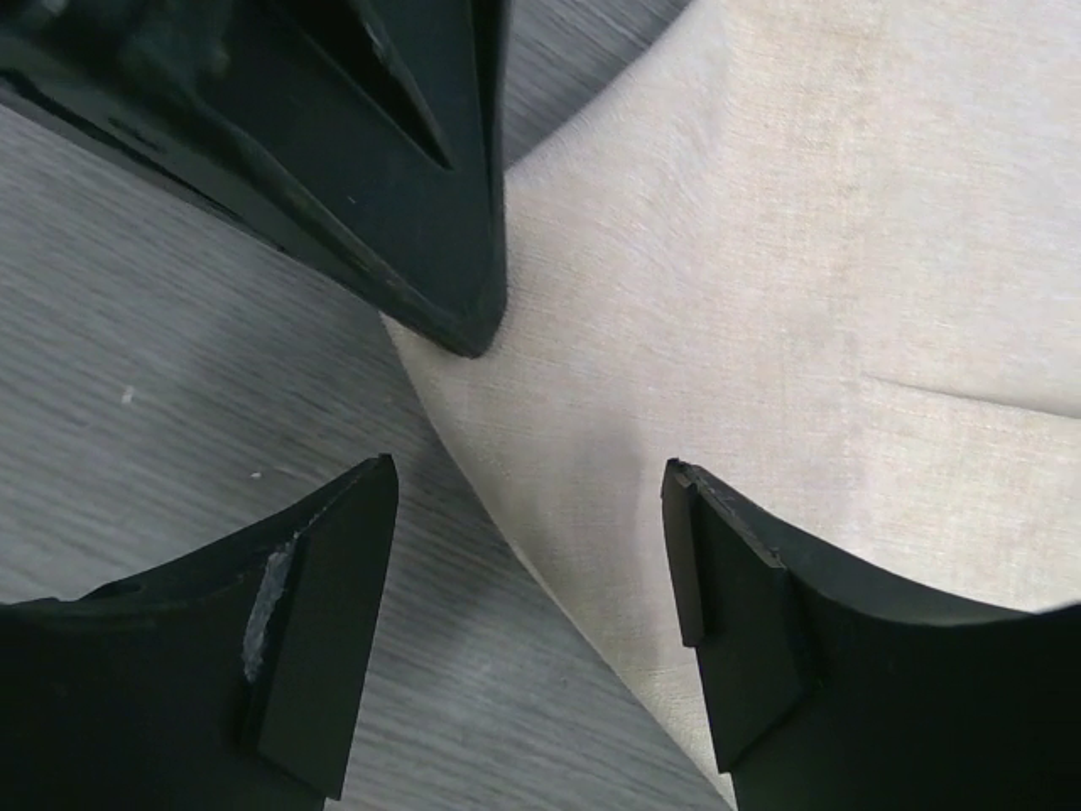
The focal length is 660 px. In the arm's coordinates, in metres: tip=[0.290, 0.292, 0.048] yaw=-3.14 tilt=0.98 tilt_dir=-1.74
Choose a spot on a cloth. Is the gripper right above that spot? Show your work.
Cloth: at (798, 279)
Spot straight below the gripper: (505, 480)
Gap right in the picture ≈ 0.092 m
Gap up in the picture ≈ 0.063 m
Picture right, in the arm's axes = (cos(yaw), sin(yaw)) = (cos(-3.14), sin(-3.14)) = (-1.000, -0.002)
Picture up, in the arm's axes = (-sin(yaw), cos(yaw)) = (0.002, -1.000)
Move = gap right × picture right + gap up × picture up = 0.092 × (-1.000, -0.002) + 0.063 × (0.002, -1.000) = (-0.092, -0.063) m
New position = tip + move = (0.290, 0.292) + (-0.092, -0.063) = (0.198, 0.229) m
Length of the move = √((-0.092)² + (-0.063)²) = 0.112 m
Lined up (within 0.02 m)? 0.112 ≥ 0.02, so no
